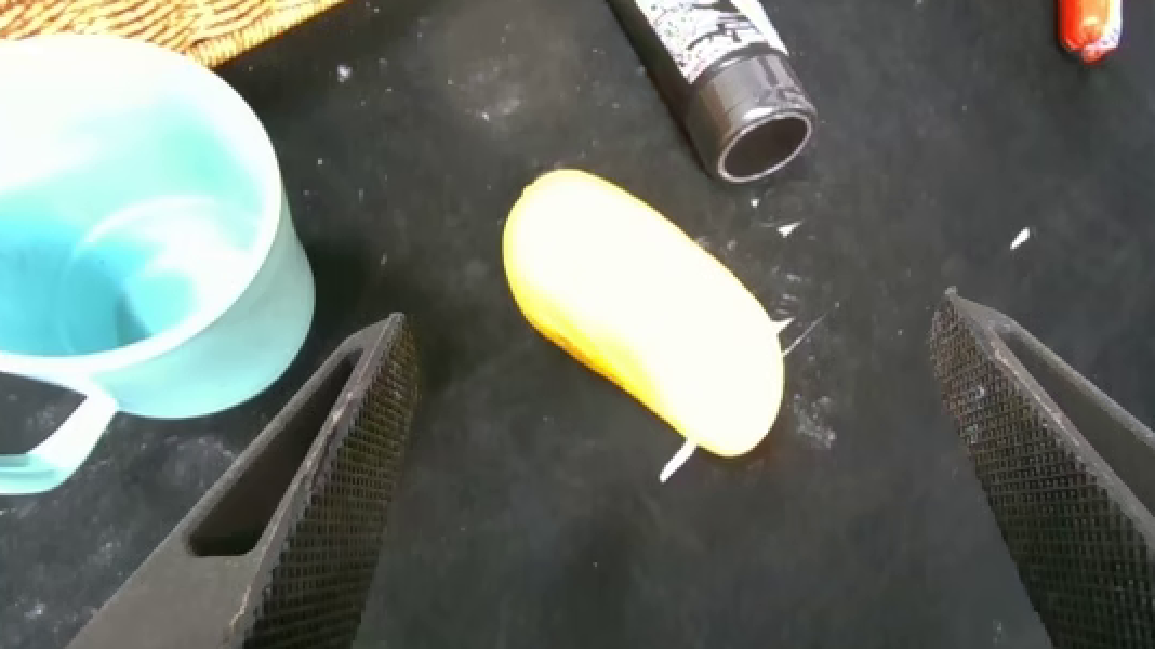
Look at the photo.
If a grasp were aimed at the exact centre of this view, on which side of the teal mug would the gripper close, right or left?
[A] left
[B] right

B

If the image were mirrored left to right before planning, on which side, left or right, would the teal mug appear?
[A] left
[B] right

B

